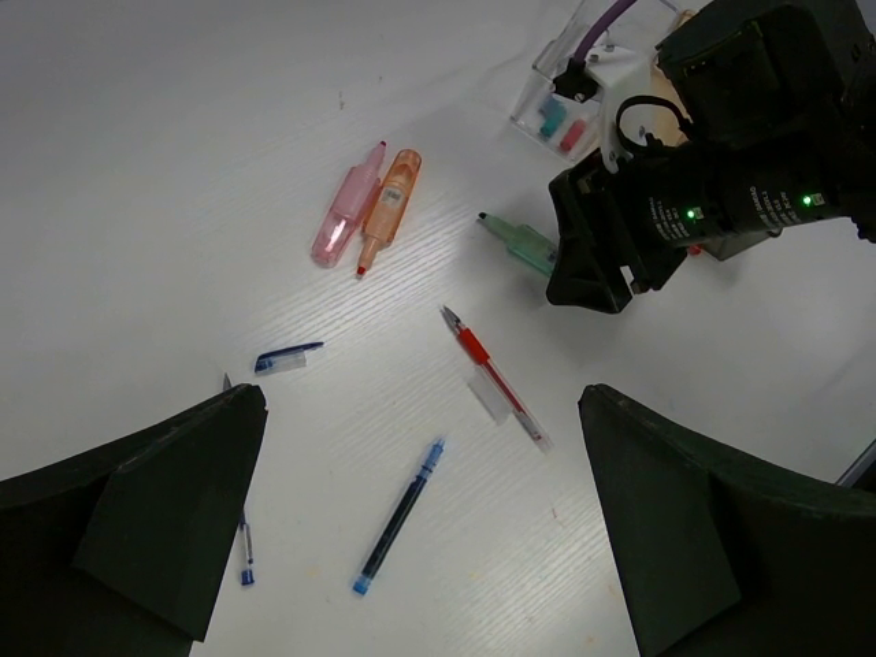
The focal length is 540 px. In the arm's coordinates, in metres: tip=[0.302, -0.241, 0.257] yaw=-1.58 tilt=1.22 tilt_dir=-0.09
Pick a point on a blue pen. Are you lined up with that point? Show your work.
Blue pen: at (418, 485)
Where the gripper would land, going straight down: (361, 468)
Offset right in the image ≈ 0.040 m
Offset up in the image ≈ -0.012 m
Image right, in the arm's axes = (cos(yaw), sin(yaw)) = (cos(-1.58), sin(-1.58)) = (-0.009, -1.000)
Image up, in the arm's axes = (-sin(yaw), cos(yaw)) = (1.000, -0.009)
Move = offset right × image right + offset up × image up = 0.040 × (-0.009, -1.000) + (-0.012) × (1.000, -0.009) = (-0.012, -0.040) m
Goal = tip + move = (0.302, -0.241) + (-0.012, -0.040) = (0.290, -0.281) m
Distance to move = √((-0.012)² + (-0.040)²) = 0.042 m
Lined up (within 0.02 m)? 0.042 ≥ 0.02, so no
